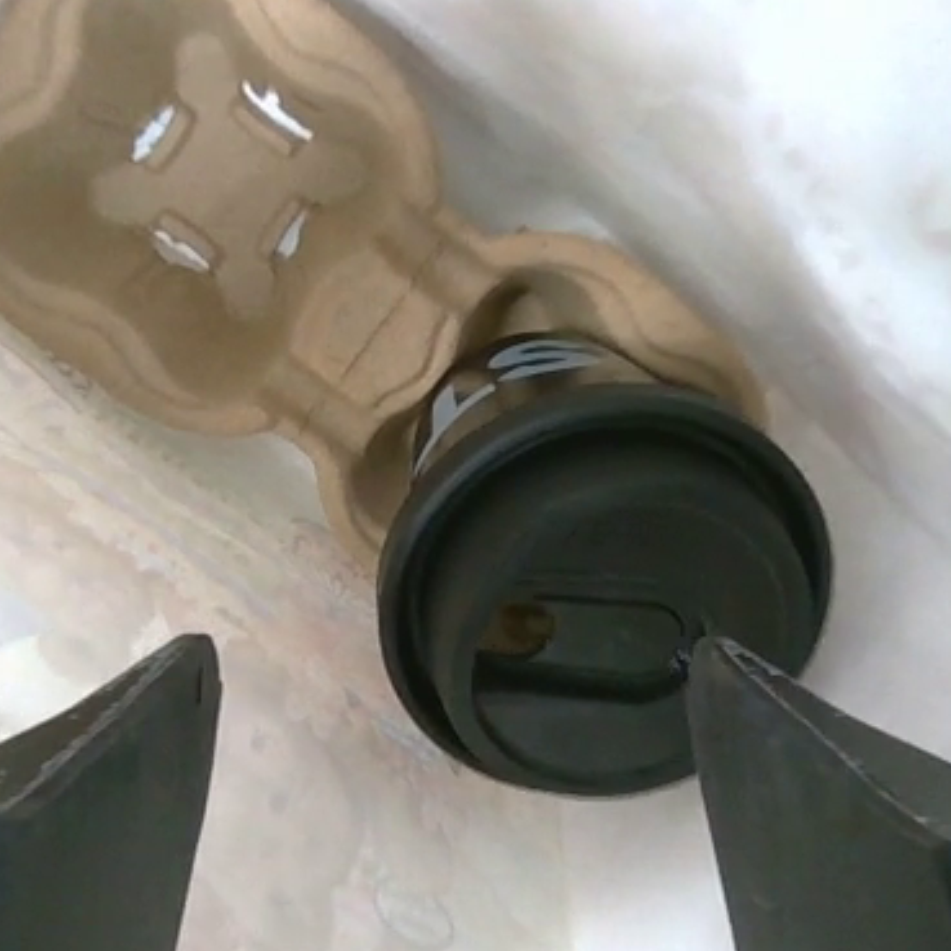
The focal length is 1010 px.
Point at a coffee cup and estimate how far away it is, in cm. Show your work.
Pixel: (606, 586)
Edge pixels: (399, 519), (819, 634)
Apparent size = √((819 − 399)² + (634 − 519)²) = 435 px
Real size ≈ 8.1 cm
Depth = focal length × real size ÷ apparent size = 1010 × 8.1 ÷ 435 = 18.8 cm
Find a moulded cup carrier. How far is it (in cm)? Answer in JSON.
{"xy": [184, 233], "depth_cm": 24.4}
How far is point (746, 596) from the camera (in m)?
0.181
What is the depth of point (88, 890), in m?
0.096
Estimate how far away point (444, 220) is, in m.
0.245
